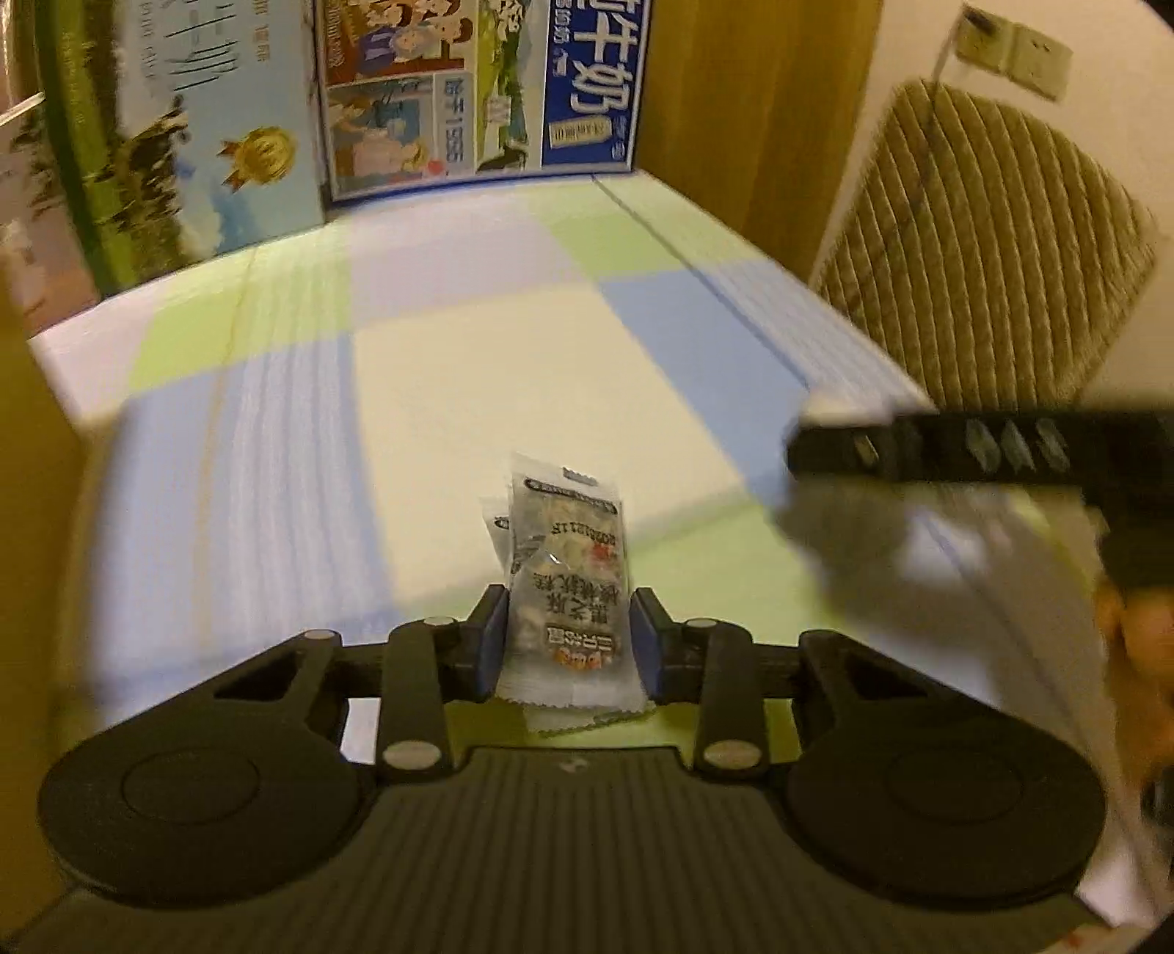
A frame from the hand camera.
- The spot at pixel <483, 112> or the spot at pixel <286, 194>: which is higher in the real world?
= spot at pixel <483, 112>
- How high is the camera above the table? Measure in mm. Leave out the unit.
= 169
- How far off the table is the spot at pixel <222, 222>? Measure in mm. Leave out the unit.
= 30
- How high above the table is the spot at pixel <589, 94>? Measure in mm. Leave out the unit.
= 84
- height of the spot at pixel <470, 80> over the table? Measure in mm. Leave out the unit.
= 99
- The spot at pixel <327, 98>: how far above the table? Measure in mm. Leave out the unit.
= 100
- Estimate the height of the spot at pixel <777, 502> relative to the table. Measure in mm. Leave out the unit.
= 0
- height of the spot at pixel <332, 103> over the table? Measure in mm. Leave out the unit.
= 95
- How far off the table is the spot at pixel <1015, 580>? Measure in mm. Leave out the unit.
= 0
